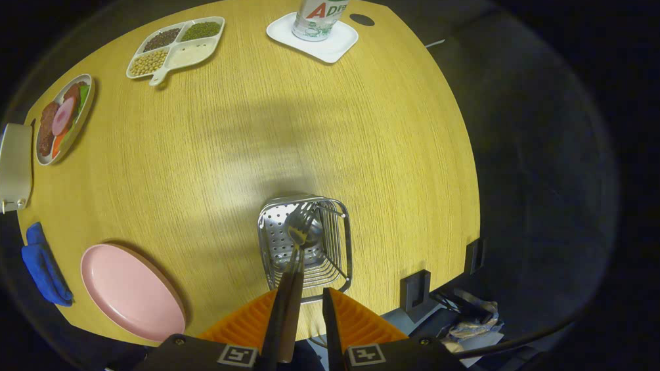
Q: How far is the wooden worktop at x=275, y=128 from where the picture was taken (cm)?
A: approx. 25.5 cm
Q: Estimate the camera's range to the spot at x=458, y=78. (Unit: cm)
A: approx. 37.2 cm
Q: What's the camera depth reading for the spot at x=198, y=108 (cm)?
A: approx. 22.7 cm
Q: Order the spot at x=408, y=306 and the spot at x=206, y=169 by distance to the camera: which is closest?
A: the spot at x=206, y=169
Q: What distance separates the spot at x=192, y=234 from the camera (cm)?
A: approx. 21.8 cm
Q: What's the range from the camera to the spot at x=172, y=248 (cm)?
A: approx. 20.7 cm
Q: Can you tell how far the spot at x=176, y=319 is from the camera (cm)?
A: approx. 18.1 cm
